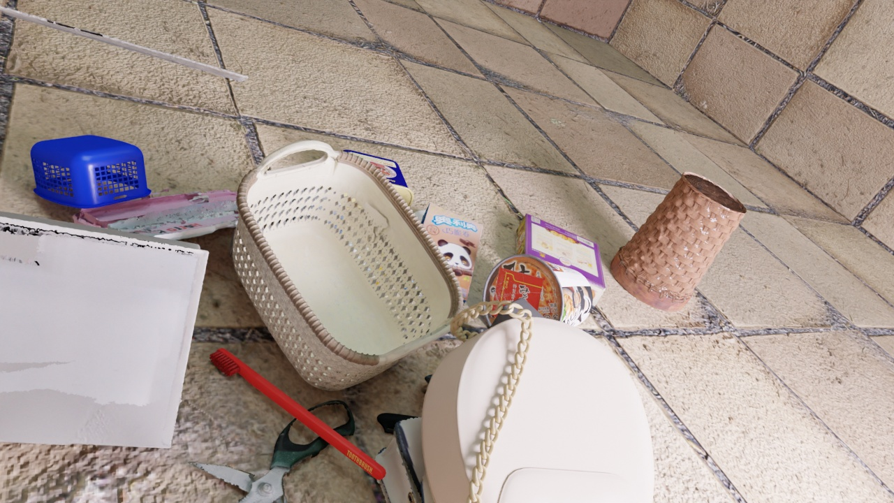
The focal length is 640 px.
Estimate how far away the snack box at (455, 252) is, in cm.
89.7
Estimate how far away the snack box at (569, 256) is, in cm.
106.8
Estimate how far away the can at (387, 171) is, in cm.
99.8
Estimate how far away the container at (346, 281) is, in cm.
66.9
